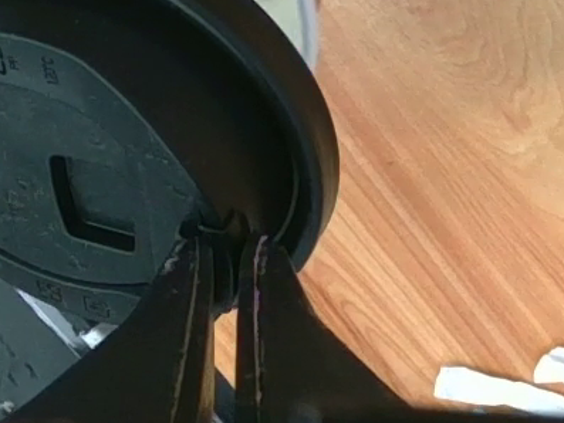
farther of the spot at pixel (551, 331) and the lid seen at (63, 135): spot at pixel (551, 331)
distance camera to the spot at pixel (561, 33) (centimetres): 27.6
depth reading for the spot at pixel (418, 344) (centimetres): 36.4
